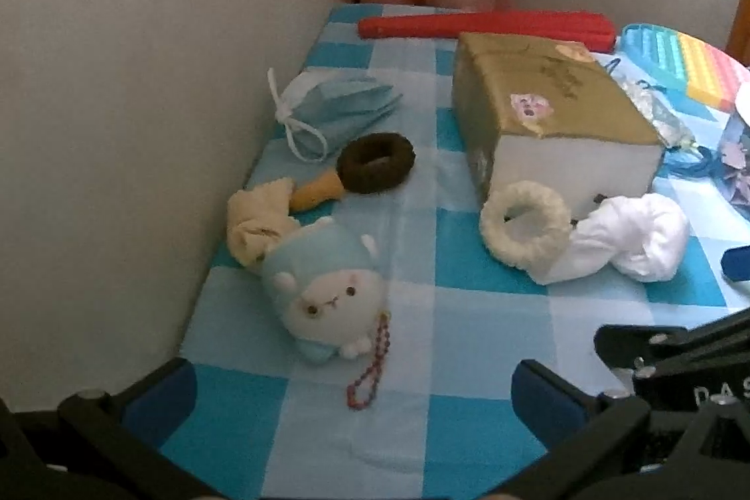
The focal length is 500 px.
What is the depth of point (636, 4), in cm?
101.0
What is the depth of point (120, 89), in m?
0.144
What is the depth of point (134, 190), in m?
0.163
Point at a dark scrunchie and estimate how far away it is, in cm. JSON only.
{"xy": [376, 161], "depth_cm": 28.7}
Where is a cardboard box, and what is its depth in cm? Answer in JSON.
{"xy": [542, 113], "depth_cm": 22.5}
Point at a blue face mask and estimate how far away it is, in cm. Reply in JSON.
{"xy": [324, 107], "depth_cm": 29.3}
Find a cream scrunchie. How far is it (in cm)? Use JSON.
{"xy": [534, 254], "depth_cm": 21.8}
